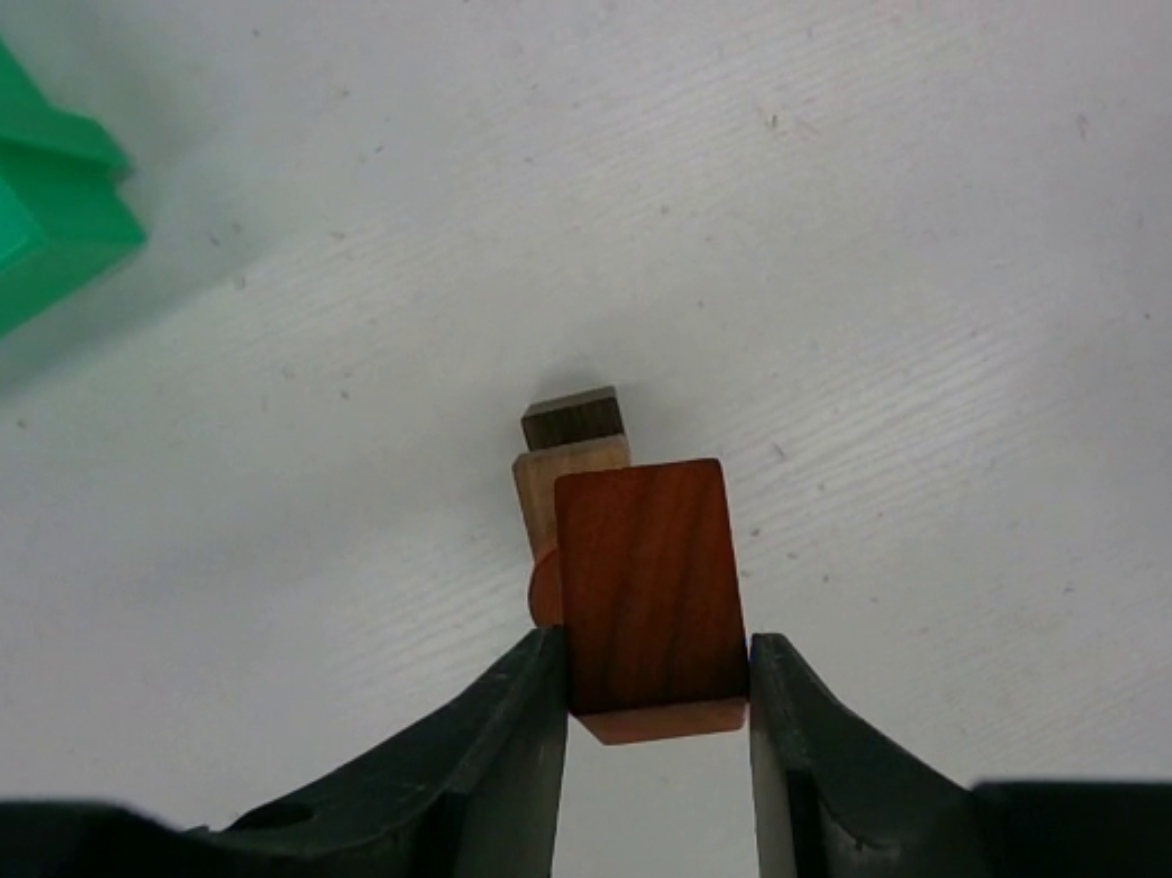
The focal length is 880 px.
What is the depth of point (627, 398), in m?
0.293
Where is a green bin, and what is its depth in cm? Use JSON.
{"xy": [48, 223], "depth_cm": 20.8}
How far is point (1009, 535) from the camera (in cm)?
32.1
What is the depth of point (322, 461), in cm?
28.9
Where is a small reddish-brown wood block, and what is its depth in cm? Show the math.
Pixel: (652, 611)
Edge pixels: (636, 467), (664, 735)
Size in the image = sqrt((664 - 636)^2 + (735 - 467)^2) = 269 px
Real size ≈ 4.8 cm
Depth = focal length * real size / size in the image = 880 * 4.8 / 269 = 15.7 cm
